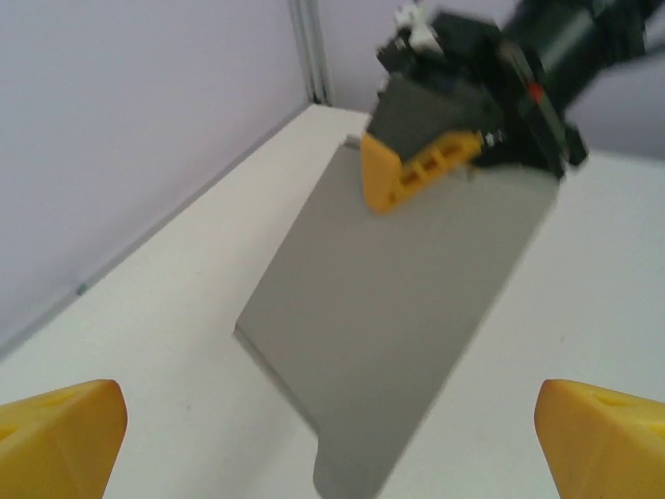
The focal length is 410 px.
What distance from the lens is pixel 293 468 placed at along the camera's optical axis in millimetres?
325

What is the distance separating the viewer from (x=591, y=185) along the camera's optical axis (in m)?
0.50

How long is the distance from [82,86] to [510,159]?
481 millimetres

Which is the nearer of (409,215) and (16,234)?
(409,215)

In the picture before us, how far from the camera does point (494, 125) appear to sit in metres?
0.18

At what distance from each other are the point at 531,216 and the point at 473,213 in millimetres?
24

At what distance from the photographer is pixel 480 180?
0.18 meters

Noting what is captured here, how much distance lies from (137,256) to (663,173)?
0.67 metres

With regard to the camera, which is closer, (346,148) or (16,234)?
(346,148)

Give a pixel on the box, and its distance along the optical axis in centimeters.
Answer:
(405, 301), 19.0 centimeters

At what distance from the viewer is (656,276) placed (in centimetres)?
39.4

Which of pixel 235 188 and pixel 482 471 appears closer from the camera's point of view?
pixel 482 471

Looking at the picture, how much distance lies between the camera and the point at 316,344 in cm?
21.7

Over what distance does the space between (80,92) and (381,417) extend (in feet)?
1.62

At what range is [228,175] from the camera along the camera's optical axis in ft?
2.12

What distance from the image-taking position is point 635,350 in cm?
34.7

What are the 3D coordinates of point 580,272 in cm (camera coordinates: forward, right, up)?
(41.2, 25.6, -2.4)

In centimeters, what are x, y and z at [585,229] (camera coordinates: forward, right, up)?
(45.0, 28.6, 2.3)
